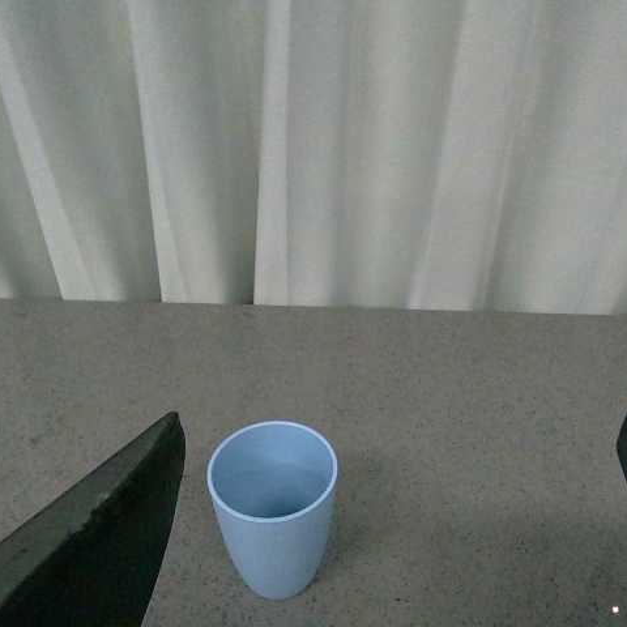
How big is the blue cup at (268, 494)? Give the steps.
Physical size ≈ 11.4 cm
Edge pixels: (258, 593), (277, 421)
Apparent size = √((277 - 258)² + (593 - 421)²) = 173 px
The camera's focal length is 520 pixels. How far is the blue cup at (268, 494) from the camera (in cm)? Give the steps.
Distance from the camera = focal length · physical size / apparent size = 520 · 11.4 / 173 = 34.3 cm
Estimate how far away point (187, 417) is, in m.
0.511
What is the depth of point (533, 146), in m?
0.587
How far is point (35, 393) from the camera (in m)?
0.539
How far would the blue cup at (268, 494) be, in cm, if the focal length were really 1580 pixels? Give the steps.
Distance from the camera = focal length · physical size / apparent size = 1580 · 11.4 / 173 = 104.1 cm
